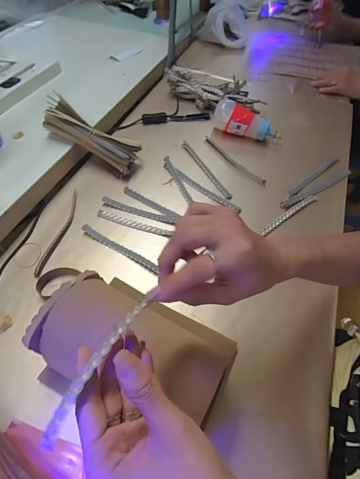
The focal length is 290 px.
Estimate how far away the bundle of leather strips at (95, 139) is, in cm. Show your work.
Opposite edges: (46, 108), (139, 166)
Physical size ≈ 22.3 cm
Apparent size = √((139 - 46)² + (166 - 108)²) = 110 px
Depth = focal length × physical size / apparent size = 290 × 22.3 / 110 = 58.8 cm
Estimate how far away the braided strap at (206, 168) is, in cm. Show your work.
Opposite edges: (182, 142), (230, 199)
Physical size ≈ 15.6 cm
Apparent size = √((230 - 182)² + (199 - 142)²) = 75 px
Depth = focal length × physical size / apparent size = 290 × 15.6 / 75 = 60.3 cm
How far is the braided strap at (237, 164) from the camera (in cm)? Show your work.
Opposite edges: (205, 140), (265, 185)
Physical size ≈ 16.1 cm
Apparent size = √((265 - 205)² + (185 - 140)²) = 75 px
Depth = focal length × physical size / apparent size = 290 × 16.1 / 75 = 62.3 cm
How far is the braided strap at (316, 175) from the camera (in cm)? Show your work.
Opposite edges: (289, 195), (335, 158)
Physical size ≈ 12.3 cm
Apparent size = √((335 - 289)² + (195 - 158)²) = 59 px
Depth = focal length × physical size / apparent size = 290 × 12.3 / 59 = 60.5 cm
